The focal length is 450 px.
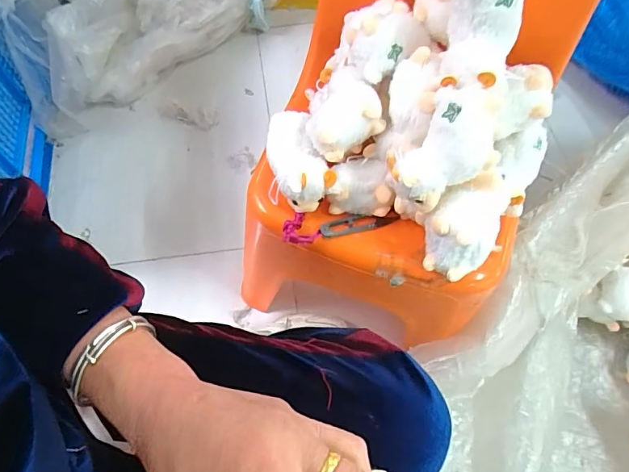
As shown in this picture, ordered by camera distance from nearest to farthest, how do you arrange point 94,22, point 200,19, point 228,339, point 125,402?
point 125,402, point 228,339, point 94,22, point 200,19

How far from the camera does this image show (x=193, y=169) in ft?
3.181

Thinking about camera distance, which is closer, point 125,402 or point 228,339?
point 125,402

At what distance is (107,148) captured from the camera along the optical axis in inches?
37.99

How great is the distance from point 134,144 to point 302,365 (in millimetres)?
792

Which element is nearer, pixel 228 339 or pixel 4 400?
pixel 4 400

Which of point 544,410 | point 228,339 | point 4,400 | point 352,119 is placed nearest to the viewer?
point 4,400

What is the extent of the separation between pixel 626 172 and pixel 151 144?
88.3 centimetres

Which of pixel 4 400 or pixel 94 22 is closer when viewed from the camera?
pixel 4 400

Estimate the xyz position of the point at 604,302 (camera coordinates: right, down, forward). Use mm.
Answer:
(444, 103, 751)

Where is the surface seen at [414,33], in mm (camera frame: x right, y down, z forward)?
(104, -215, 484)

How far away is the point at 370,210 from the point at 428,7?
0.748 ft

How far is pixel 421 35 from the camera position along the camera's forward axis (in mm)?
486

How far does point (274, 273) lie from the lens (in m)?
0.676

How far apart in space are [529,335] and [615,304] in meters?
0.188

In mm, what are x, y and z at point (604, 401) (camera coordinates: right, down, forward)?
(467, 268, 793)

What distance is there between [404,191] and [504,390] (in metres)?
0.374

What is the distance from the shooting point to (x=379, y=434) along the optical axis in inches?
12.84

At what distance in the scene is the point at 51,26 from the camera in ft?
2.595

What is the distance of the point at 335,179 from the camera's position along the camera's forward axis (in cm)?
50.5

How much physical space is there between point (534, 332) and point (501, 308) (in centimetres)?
8.7

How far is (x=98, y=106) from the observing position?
0.951 metres

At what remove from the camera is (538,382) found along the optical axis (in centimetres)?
65.4
